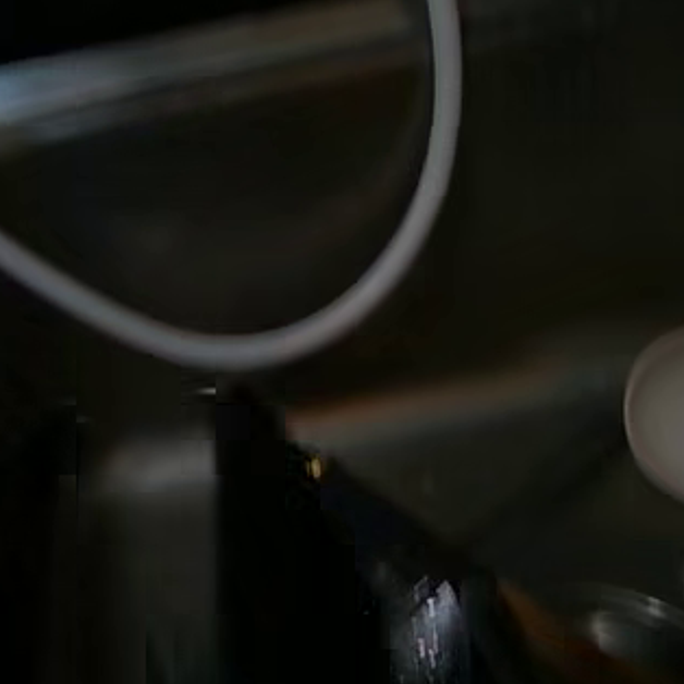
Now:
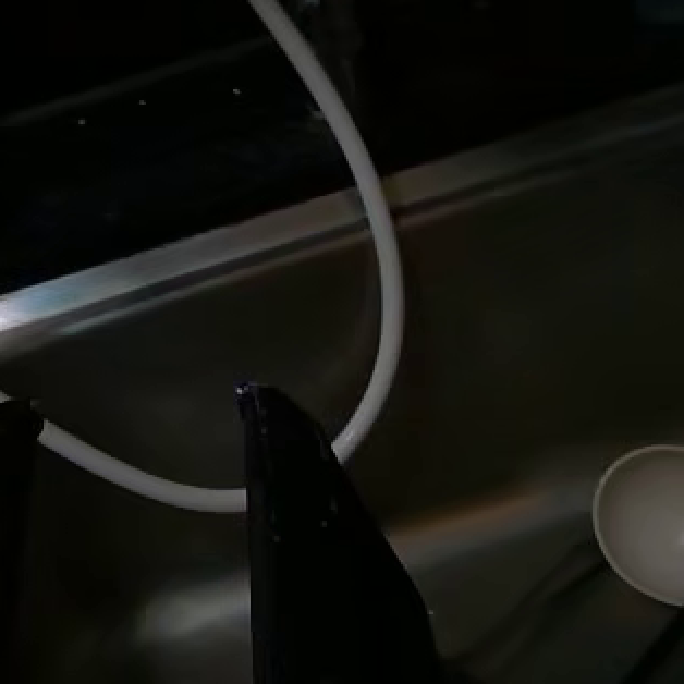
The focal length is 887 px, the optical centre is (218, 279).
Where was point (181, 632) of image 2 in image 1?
[146, 489]
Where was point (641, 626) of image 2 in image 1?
[658, 520]
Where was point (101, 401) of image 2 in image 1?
[78, 222]
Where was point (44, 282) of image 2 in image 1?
[17, 61]
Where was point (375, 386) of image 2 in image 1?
[406, 234]
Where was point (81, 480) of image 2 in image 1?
[50, 313]
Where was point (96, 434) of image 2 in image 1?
[69, 260]
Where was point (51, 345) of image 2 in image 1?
[22, 147]
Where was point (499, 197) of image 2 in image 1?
[588, 19]
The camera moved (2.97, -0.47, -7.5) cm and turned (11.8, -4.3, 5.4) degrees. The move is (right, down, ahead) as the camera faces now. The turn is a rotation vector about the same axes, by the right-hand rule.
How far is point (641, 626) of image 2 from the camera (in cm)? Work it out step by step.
Match in image 1: (658, 520)
Lens distortion: small
With the camera's turn undone = (658, 520) rotated by (-11.8, 4.3, -5.4) degrees = (817, 694)
Shift in x = 817 − 641 = 176 px
Pixels from centre = 817 − 218 = 599 px
Depth = (focal length × move right − pixels from centre × move ahead) ÷ shift = (887 × 2.97 − 599 × (-7.5)) ÷ 176 = (2634.39 − (-4492.5)) ÷ 176 = 7126.89 ÷ 176 = 40.5 cm
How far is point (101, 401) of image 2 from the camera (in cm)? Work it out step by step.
Match in image 1: (78, 222)
Lens distortion: small
With the camera's turn undone = (78, 222) rotated by (-11.8, 4.3, -5.4) degrees = (149, 415)
Shift in x = 149 − 101 = 48 px
Pixels from centre = 149 − 218 = -69 px
Depth = (focal length × move right − pixels from centre × move ahead) ÷ shift = (887 × 2.97 − (-69) × (-7.5)) ÷ 48 = (2634.39 − 517.5) ÷ 48 = 2116.89 ÷ 48 = 44.1 cm
